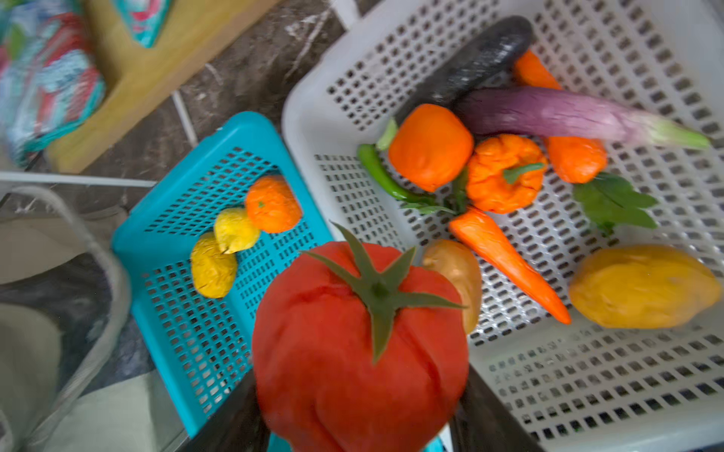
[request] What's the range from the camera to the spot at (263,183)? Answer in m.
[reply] 0.291
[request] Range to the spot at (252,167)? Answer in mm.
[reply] 293
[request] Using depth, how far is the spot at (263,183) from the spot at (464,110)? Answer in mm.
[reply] 225
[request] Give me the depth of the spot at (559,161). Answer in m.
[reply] 0.232
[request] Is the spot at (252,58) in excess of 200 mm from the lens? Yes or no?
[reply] yes
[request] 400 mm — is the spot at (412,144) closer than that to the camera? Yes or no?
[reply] yes
